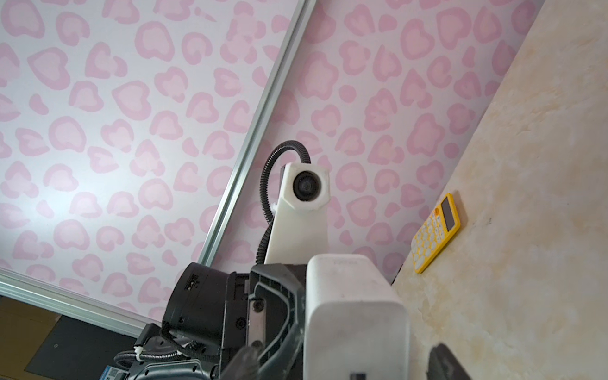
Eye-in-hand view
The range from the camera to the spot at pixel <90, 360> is 0.82 m.
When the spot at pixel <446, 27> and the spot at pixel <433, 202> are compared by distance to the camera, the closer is the spot at pixel <446, 27>.
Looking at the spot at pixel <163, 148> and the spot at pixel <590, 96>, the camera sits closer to the spot at pixel <590, 96>.
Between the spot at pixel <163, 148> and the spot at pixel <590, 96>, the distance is 0.74 m.
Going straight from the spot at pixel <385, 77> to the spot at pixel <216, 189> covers 0.43 m.
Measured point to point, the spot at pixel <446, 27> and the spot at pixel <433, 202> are 0.36 m apart.
